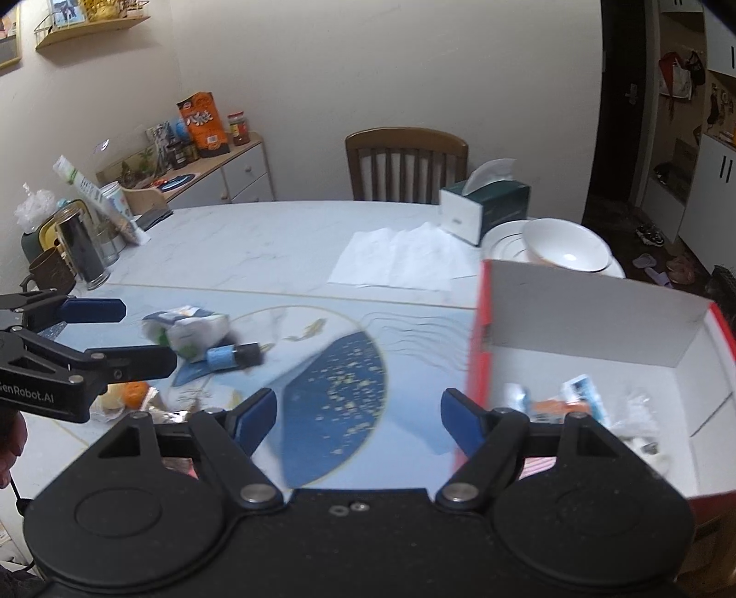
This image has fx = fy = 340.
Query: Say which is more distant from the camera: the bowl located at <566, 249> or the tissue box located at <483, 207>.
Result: tissue box
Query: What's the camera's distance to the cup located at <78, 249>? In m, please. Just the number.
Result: 0.500
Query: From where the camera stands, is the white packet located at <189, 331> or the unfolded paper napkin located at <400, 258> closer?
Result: white packet
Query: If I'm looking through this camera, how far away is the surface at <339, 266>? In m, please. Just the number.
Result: 0.502
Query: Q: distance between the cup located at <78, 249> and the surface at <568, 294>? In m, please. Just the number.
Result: 0.794
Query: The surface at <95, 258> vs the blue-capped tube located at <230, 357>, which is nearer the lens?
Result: blue-capped tube located at <230, 357>
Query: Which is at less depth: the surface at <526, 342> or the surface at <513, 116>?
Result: surface at <526, 342>
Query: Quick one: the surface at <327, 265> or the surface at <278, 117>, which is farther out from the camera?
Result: surface at <278, 117>
